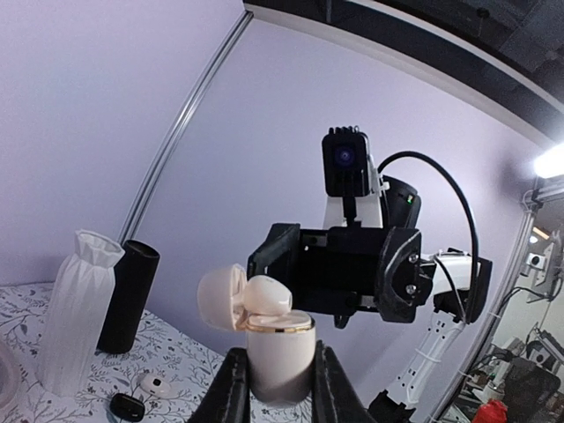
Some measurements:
From this vantage point, how far off is the surface at (426, 207)? Use a full sentence.
=> The surface at (426, 207) is at a depth of 720 millimeters.
In this picture, how far from the camera is the surface at (434, 196)? Use a full sentence.
=> The surface at (434, 196) sits 721 millimeters from the camera.
The surface at (316, 195) or the surface at (174, 340): which one is farther away from the camera? Use a full sentence.
=> Measured from the camera, the farther of the surface at (316, 195) and the surface at (174, 340) is the surface at (316, 195).
How far apart, point to point, are the surface at (174, 340) and the surface at (471, 12)? Use a full sentence.
=> The estimated distance from the surface at (471, 12) to the surface at (174, 340) is 2629 millimeters.
Report the depth value at the surface at (236, 335). Use a full sentence.
=> The surface at (236, 335) lies at roughly 738 millimeters from the camera.
Let me know whether the surface at (520, 55) is farther from the camera than 1100 millimeters. Answer yes or no.
=> Yes
